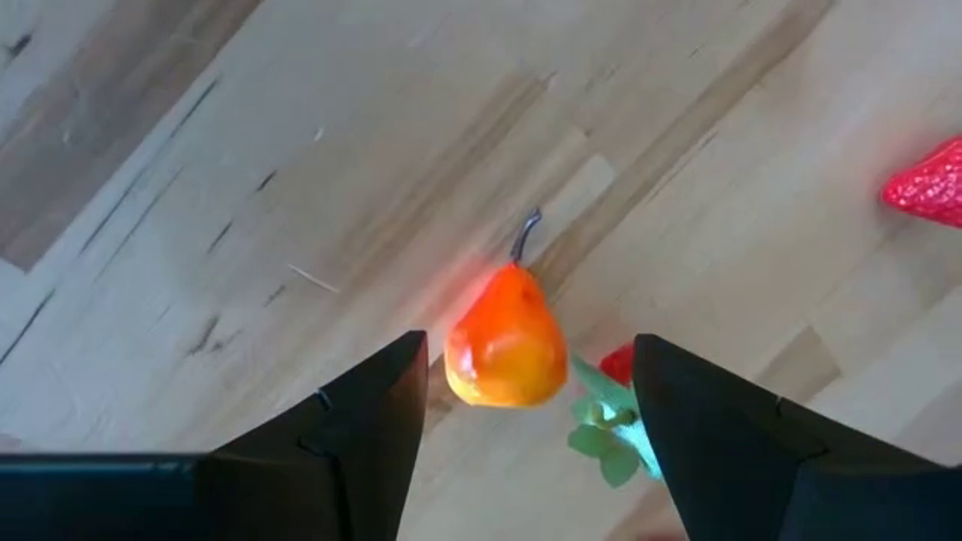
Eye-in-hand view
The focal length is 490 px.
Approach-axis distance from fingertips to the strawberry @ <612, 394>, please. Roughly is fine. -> approximately 23 mm
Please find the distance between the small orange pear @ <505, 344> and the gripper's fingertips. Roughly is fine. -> approximately 6 mm
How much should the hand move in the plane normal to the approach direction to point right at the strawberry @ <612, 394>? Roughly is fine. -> 27 mm to the right, then 24 mm down
